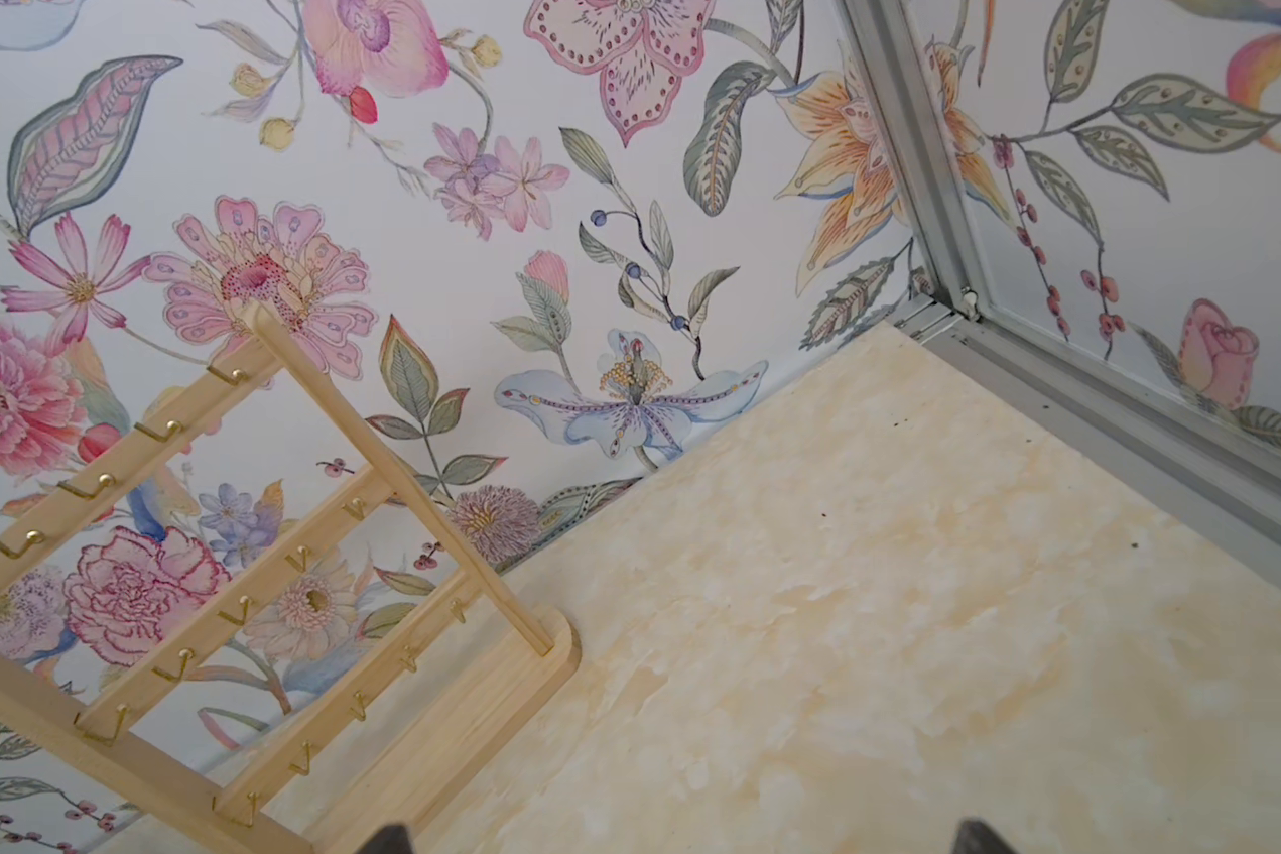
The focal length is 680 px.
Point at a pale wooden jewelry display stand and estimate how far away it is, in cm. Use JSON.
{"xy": [444, 747], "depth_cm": 47.4}
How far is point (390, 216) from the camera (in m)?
0.51
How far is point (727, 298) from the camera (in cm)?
59.3
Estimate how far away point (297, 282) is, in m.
0.52
